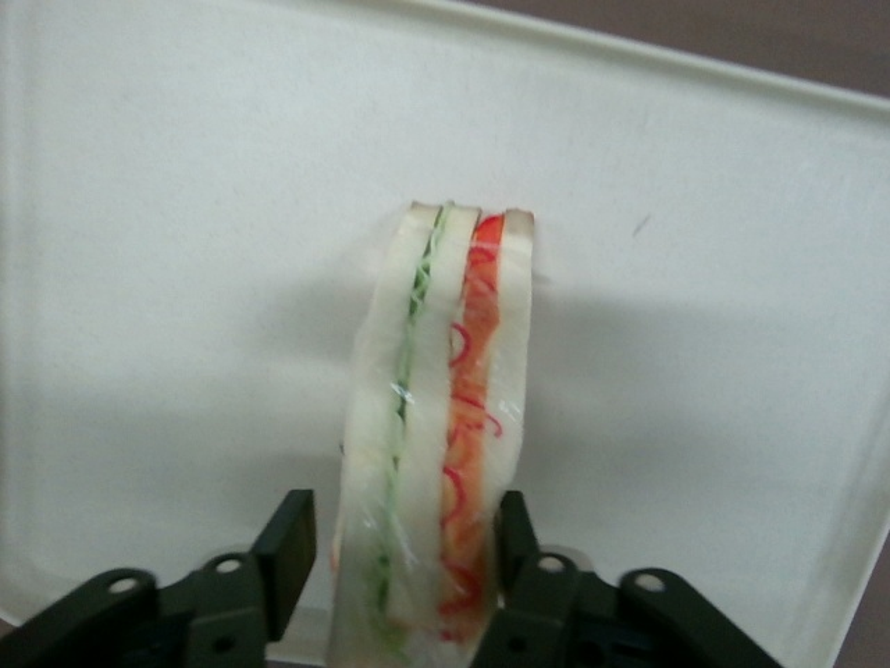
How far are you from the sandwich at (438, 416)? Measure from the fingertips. 0.04 m
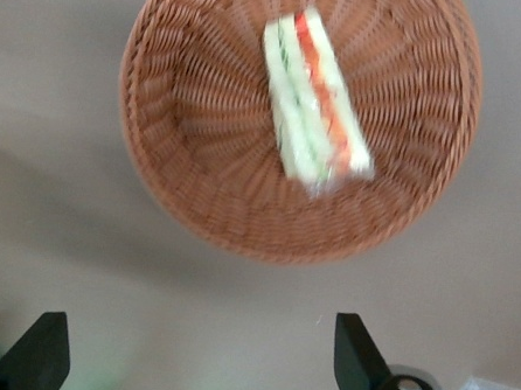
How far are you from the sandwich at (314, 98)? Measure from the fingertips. 0.21 m
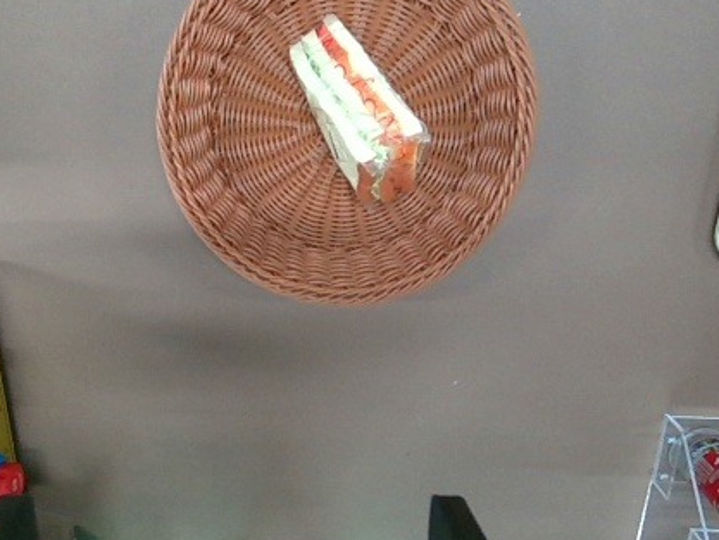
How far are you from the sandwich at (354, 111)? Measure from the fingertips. 0.36 m
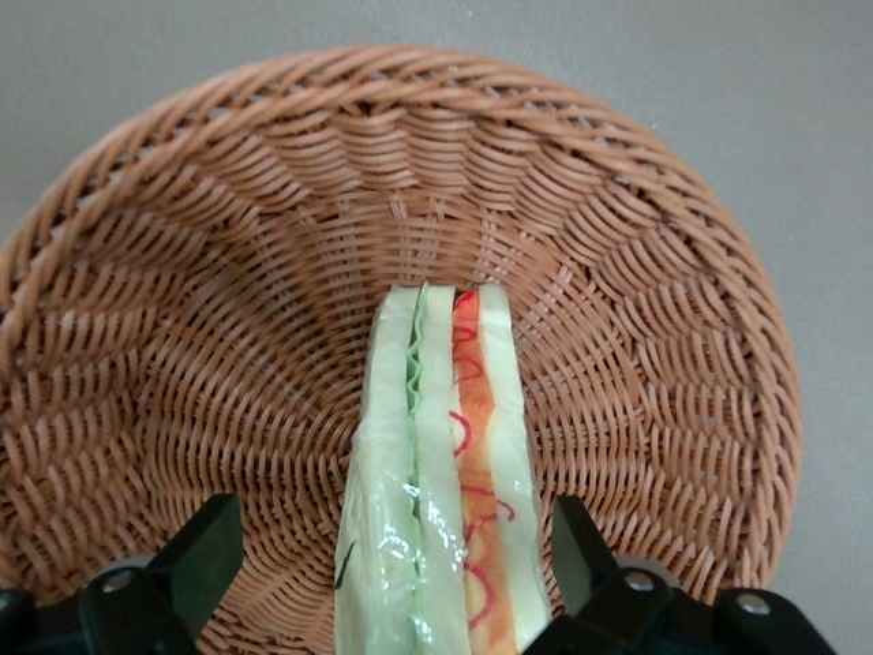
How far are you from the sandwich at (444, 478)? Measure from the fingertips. 0.02 m
